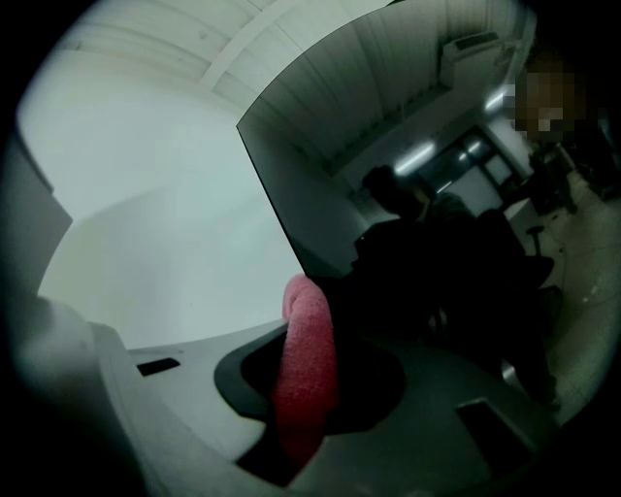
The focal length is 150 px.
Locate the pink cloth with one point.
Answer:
(306, 369)

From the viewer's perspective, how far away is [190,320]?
0.456ft

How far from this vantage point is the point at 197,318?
0.469 ft
